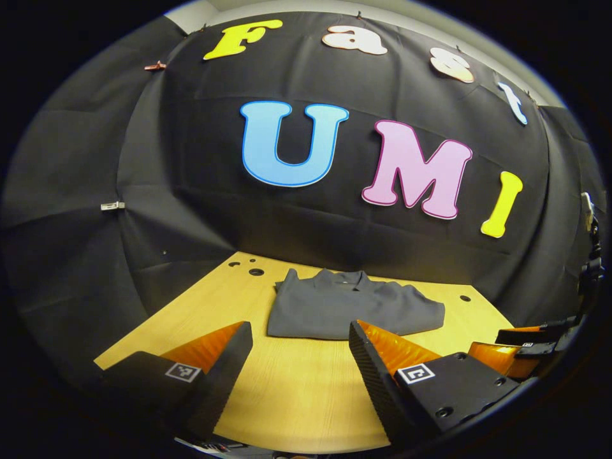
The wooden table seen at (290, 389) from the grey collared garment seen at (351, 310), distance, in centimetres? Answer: 30.4
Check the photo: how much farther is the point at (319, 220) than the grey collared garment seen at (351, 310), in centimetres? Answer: 17.2
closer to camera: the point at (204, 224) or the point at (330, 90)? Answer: point at (330, 90)
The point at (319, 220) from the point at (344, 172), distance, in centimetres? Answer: 19.8
